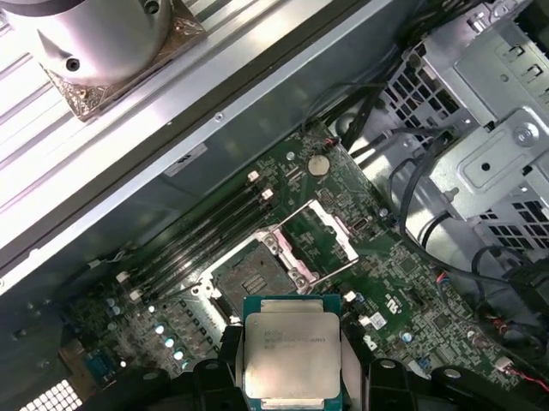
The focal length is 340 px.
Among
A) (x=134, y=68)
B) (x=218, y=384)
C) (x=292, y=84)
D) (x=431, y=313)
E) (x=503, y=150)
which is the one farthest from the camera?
(x=134, y=68)

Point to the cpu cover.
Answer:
[331, 232]

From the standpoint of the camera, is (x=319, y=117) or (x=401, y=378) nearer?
(x=401, y=378)

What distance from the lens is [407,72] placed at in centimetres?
27.0

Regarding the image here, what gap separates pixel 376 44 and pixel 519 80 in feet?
0.341

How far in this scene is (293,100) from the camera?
24.4 cm

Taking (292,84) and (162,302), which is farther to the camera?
(162,302)

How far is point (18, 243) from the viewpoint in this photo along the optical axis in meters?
0.168

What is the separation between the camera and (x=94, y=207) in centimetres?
17.0

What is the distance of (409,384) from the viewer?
0.333 feet

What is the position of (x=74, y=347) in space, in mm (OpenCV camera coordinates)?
(-169, 118, 287)

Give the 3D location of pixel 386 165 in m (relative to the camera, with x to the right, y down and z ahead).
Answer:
(0.111, -0.043, 0.332)

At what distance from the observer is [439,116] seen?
0.272m

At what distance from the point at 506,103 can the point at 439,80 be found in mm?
49

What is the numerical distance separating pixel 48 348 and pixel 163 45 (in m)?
0.291

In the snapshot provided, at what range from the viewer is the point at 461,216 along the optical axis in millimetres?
233

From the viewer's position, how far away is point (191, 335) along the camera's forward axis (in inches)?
12.05

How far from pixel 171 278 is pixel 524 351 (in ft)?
1.052
